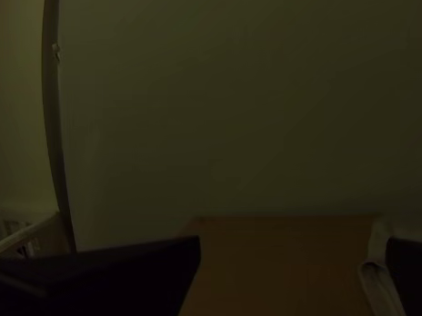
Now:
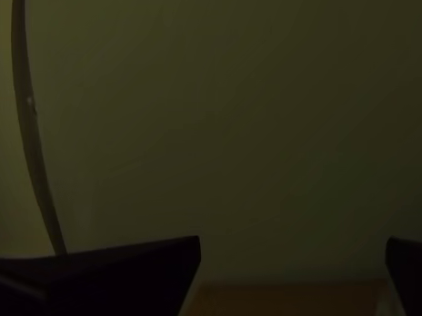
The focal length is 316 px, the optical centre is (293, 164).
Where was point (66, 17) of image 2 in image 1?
out of view
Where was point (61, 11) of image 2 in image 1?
out of view
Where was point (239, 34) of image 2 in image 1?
out of view
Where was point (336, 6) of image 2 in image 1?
out of view
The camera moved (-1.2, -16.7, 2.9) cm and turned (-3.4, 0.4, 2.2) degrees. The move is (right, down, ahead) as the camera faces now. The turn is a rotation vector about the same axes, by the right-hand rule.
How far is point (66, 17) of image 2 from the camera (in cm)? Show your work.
Match in image 1: out of view, so can't triangulate
Depth by eye ~ 43.8 cm
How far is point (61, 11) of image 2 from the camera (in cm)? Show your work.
Match in image 1: out of view, so can't triangulate
Depth by eye ~ 43.3 cm
